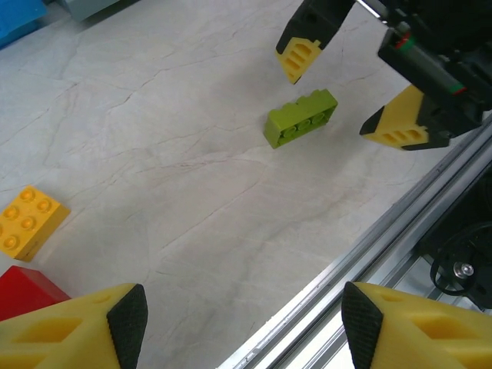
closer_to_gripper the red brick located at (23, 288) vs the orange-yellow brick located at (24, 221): red brick
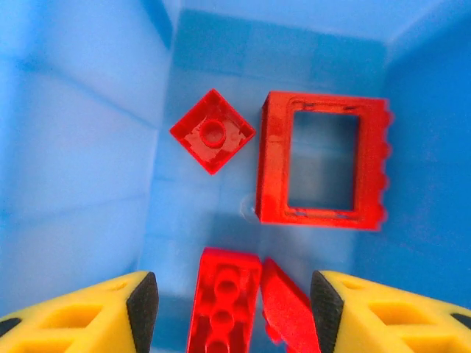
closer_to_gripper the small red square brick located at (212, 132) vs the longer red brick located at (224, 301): longer red brick
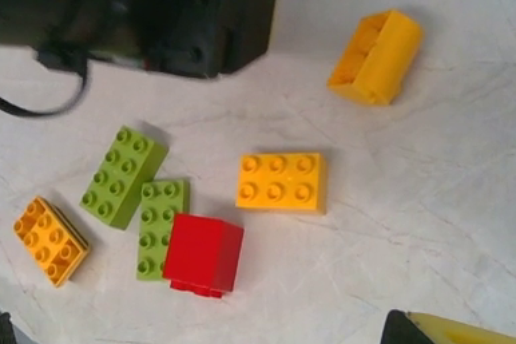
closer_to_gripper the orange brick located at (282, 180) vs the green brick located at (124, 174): orange brick
